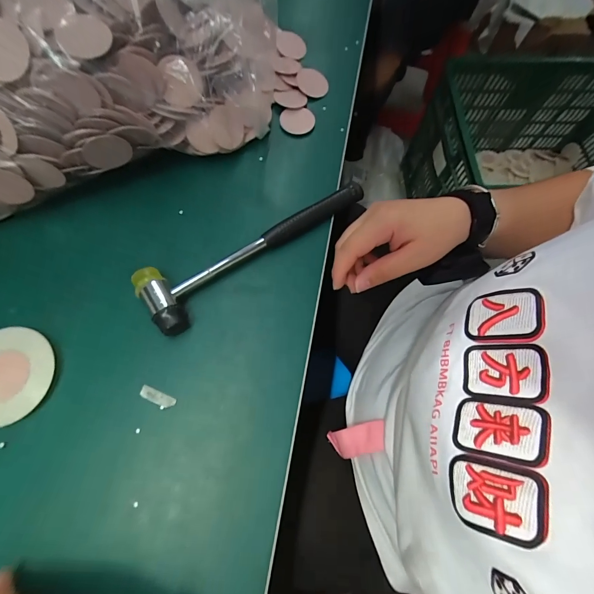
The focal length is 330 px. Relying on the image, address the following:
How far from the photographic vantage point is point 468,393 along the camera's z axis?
0.247 meters

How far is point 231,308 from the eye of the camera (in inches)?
13.18

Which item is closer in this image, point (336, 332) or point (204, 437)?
point (204, 437)

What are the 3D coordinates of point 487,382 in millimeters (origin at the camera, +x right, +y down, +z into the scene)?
(142, 63, 244)

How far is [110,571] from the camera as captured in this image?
26.1 centimetres

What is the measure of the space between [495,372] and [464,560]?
12.6 cm

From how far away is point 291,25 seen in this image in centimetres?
50.4

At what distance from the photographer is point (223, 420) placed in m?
0.306

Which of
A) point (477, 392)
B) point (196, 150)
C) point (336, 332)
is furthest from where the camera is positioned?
point (336, 332)

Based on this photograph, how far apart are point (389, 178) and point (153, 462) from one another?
1077mm

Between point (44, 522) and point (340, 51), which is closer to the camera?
point (44, 522)

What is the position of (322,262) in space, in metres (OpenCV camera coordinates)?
(0.029, -0.038, 0.368)

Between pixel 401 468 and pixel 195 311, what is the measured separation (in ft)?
0.819

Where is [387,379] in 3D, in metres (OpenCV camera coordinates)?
(0.106, 0.097, 0.384)

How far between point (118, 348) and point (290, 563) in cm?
35.7

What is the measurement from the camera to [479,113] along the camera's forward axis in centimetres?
106.1

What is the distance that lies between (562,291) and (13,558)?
0.457 metres

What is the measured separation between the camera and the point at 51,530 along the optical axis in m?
0.269

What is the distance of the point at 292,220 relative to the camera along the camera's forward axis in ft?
1.164

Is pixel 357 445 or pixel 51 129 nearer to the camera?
pixel 51 129

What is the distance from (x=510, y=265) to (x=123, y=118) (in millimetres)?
367

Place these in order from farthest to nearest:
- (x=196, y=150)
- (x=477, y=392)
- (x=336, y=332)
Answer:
(x=336, y=332) → (x=196, y=150) → (x=477, y=392)

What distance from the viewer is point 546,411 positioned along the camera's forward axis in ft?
0.682
